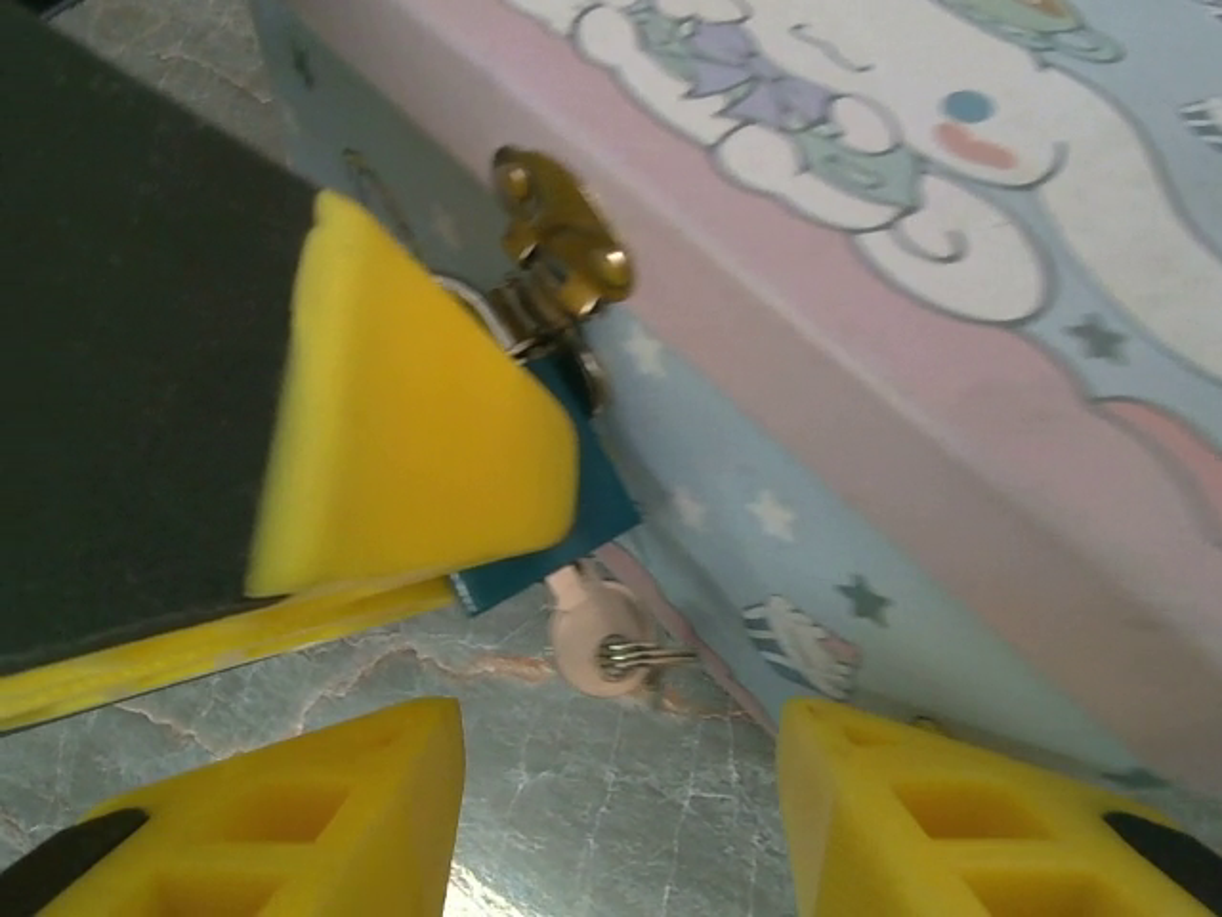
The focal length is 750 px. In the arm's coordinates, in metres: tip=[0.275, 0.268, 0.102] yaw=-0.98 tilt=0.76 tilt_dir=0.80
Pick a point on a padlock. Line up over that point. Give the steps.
Padlock: at (596, 503)
Where the gripper would land: (693, 705)
Offset right in the picture: about -0.001 m
Offset up in the picture: about 0.027 m
Picture right, in the arm's axes = (cos(yaw), sin(yaw)) = (cos(-0.98), sin(-0.98)) = (0.557, -0.830)
Picture up, in the arm's axes = (-sin(yaw), cos(yaw)) = (0.830, 0.557)
Move = offset right * picture right + offset up * picture up = -0.001 * (0.557, -0.830) + 0.027 * (0.830, 0.557) = (0.022, 0.016) m
New position = tip + move = (0.275, 0.268) + (0.022, 0.016) = (0.297, 0.284) m
Length of the move = sqrt(0.022^2 + 0.016^2) = 0.027 m
Lined up to begin with (within 0.02 m)? 0.027 >= 0.02, so no
